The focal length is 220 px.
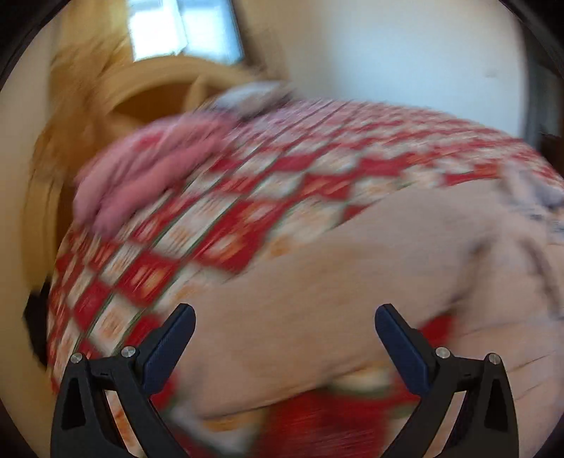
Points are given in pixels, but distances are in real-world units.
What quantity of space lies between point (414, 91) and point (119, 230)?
87.15 inches

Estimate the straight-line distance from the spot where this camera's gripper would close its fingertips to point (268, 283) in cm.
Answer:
10.4

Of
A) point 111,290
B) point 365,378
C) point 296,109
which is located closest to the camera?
point 365,378

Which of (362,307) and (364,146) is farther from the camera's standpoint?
(364,146)

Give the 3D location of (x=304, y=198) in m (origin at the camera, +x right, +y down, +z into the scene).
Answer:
(0.035, -0.076, 0.365)

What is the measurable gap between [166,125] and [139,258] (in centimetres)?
43.8

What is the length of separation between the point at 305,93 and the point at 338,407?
2165 millimetres

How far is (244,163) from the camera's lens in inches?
20.62

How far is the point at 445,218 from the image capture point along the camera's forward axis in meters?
0.222

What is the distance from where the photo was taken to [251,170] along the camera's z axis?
485mm

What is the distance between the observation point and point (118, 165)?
15.50 inches

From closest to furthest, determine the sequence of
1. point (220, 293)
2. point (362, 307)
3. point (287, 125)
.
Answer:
point (362, 307) → point (220, 293) → point (287, 125)

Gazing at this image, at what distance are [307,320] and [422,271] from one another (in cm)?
13.6

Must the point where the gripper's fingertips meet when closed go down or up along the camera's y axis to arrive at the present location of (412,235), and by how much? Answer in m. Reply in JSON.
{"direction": "up", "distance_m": 0.043}

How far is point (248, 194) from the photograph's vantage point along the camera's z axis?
1.336 feet

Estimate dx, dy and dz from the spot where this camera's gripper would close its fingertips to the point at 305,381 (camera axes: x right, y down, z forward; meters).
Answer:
(0.018, 0.085, 0.029)

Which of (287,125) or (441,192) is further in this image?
(287,125)

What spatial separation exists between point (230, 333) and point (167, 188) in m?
0.451

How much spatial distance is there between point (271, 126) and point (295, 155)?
0.363m

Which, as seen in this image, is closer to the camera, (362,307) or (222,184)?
(362,307)

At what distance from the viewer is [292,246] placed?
0.287 meters

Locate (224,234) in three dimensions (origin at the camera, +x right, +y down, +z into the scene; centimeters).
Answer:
(-9.3, -1.3, 33.1)

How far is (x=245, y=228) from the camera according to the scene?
1.091 ft

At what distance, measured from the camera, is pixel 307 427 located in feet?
0.433

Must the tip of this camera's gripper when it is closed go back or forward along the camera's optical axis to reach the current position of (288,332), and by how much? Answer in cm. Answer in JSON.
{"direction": "forward", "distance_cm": 6.0}

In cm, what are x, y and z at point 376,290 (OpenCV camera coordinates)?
(9.5, 5.0, 20.6)

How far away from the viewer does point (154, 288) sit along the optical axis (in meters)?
0.267
